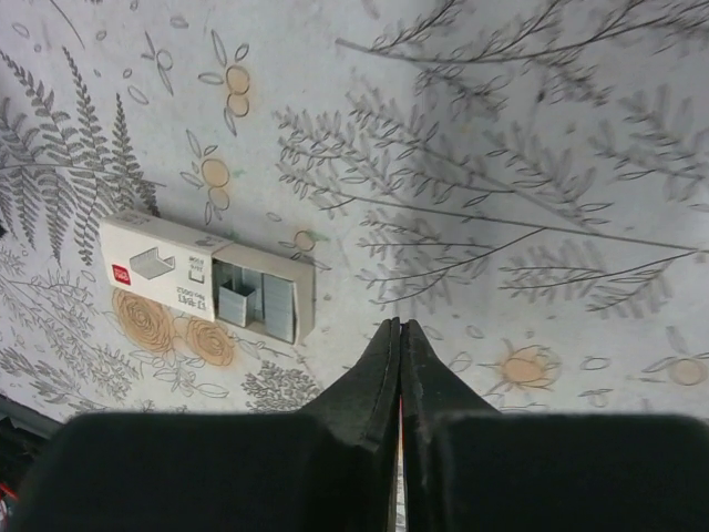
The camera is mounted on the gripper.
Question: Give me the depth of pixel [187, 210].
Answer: Roughly 20.1 cm from the viewpoint.

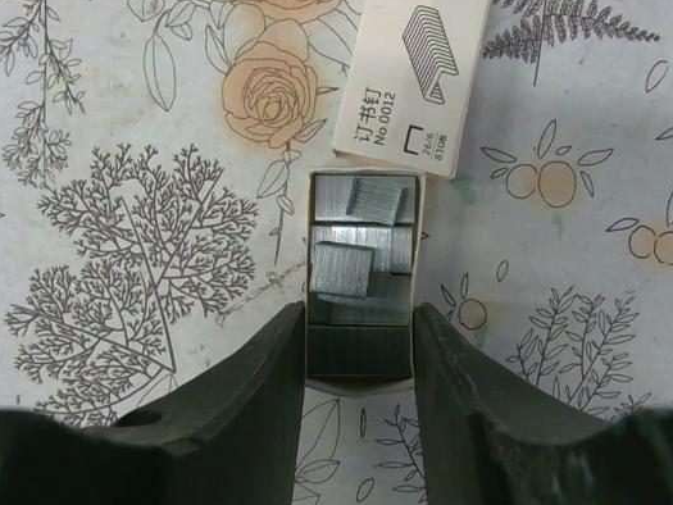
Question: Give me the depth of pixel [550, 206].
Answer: Roughly 15.1 cm from the viewpoint.

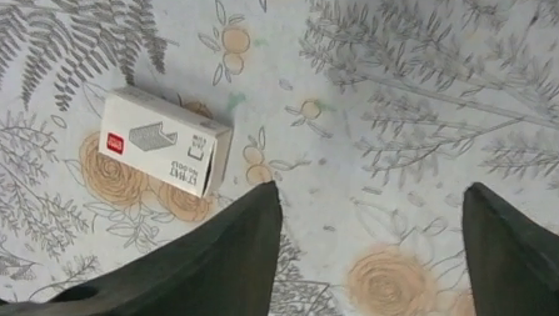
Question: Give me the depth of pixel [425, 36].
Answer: Roughly 19.6 cm from the viewpoint.

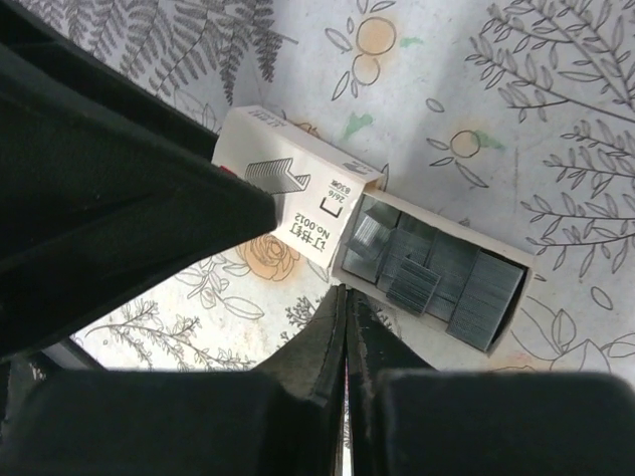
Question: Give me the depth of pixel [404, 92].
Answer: Roughly 13.1 cm from the viewpoint.

